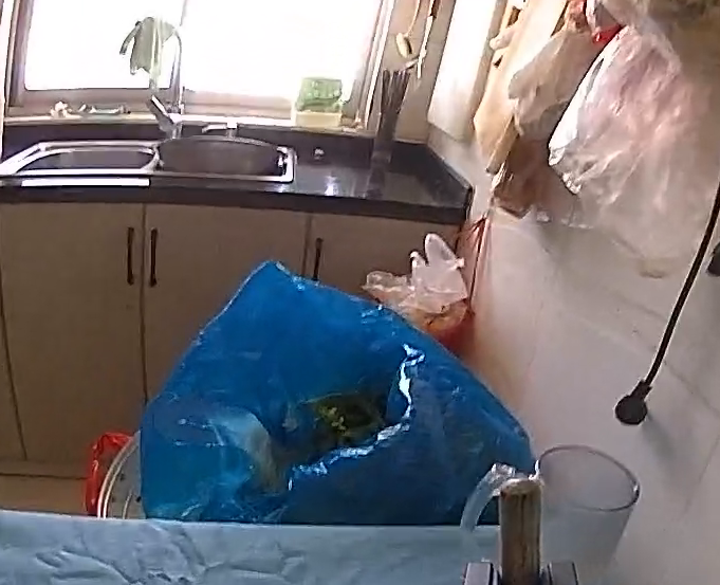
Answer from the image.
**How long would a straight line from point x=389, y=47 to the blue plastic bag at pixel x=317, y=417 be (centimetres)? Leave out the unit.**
129

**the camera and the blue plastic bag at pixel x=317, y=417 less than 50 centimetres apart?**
No.

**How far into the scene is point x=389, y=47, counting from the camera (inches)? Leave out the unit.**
70

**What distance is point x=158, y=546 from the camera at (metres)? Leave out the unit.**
0.52

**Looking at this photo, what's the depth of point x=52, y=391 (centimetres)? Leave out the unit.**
150

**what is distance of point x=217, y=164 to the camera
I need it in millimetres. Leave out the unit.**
1438

